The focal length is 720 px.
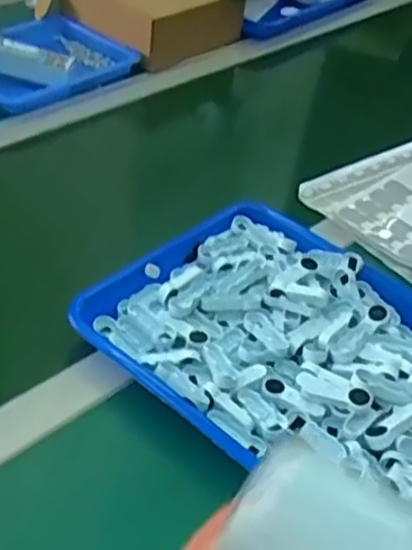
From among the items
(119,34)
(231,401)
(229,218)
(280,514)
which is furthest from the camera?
(119,34)

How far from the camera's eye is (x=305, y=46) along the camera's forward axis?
1.233m

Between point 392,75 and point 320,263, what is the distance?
1033mm

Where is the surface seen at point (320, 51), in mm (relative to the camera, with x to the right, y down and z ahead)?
(198, -389, 1282)

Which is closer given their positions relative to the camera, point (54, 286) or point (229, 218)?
point (229, 218)

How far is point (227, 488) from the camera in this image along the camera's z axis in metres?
0.520

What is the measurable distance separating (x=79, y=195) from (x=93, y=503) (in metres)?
0.668

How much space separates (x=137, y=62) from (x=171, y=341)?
1.453ft

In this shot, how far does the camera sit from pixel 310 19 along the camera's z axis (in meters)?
1.171

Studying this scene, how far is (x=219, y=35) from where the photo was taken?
0.976 m

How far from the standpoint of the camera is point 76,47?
0.920 m

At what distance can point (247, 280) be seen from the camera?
0.624m

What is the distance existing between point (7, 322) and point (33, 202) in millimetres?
284

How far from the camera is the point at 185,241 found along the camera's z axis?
25.81 inches

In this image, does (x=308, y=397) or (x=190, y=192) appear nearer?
(x=308, y=397)

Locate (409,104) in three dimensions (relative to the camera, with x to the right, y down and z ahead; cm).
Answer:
(45.5, -38.1, 166.5)

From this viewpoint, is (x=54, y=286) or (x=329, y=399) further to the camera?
(x=54, y=286)

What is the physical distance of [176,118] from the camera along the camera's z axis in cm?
105.9

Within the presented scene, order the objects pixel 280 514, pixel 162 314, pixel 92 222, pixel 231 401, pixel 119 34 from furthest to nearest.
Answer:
pixel 92 222
pixel 119 34
pixel 162 314
pixel 231 401
pixel 280 514

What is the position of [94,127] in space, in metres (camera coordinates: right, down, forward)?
(-0.152, -0.202, 0.985)

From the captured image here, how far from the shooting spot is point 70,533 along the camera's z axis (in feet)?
1.567

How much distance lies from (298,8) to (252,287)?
66.6cm
